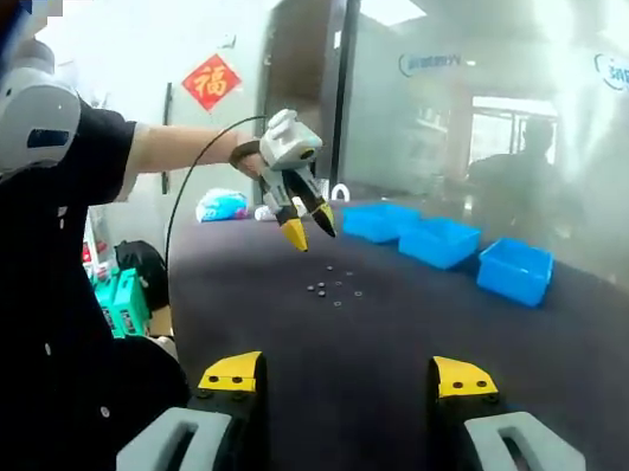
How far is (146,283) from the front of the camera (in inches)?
52.09

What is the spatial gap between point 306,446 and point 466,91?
0.809 m

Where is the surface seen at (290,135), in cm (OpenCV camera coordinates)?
(-3.6, -13.7, 32.6)

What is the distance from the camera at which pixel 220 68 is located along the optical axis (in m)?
1.431

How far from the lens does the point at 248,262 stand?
0.409 m

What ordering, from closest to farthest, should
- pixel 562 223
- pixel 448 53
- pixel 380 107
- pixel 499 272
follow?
pixel 499 272 < pixel 562 223 < pixel 448 53 < pixel 380 107

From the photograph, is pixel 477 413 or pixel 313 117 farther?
pixel 313 117

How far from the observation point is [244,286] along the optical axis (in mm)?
329

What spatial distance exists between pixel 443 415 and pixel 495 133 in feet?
2.275

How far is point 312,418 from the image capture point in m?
0.145

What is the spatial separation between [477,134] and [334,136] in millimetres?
589

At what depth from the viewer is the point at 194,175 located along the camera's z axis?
1.632 meters

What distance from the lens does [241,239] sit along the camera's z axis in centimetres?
51.3

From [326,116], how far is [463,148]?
611 mm

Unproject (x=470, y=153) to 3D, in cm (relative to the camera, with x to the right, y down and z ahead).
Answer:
(42.1, -23.3, 56.8)

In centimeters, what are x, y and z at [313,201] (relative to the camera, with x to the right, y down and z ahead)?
(-0.2, -5.4, 40.1)

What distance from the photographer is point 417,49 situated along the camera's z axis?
617 mm

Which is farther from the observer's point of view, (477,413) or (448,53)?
(448,53)

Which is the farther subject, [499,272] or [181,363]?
[499,272]

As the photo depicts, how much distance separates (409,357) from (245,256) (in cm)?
31.7

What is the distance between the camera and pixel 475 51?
0.461 metres

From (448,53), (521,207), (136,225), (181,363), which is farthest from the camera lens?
(136,225)

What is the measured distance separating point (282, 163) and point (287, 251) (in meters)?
0.169
